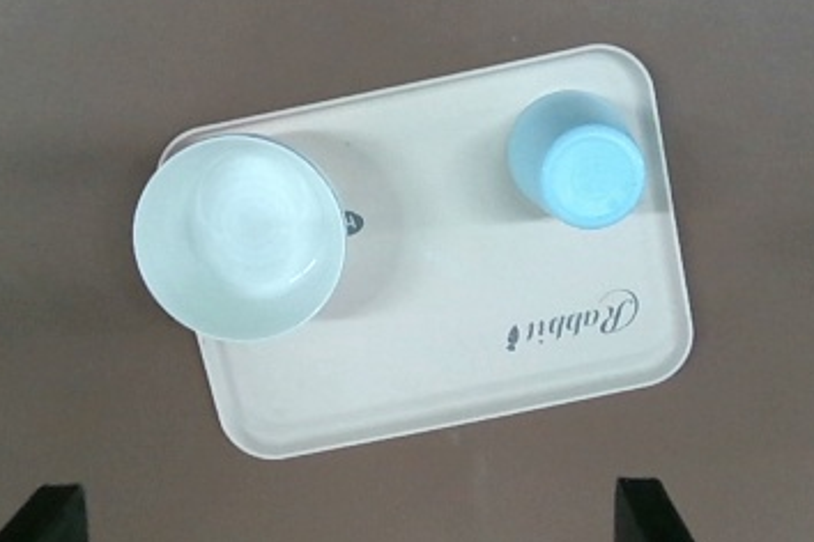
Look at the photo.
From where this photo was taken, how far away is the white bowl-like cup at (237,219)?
54 centimeters
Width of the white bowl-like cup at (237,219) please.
12 centimeters
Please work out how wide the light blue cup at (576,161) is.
6 centimeters
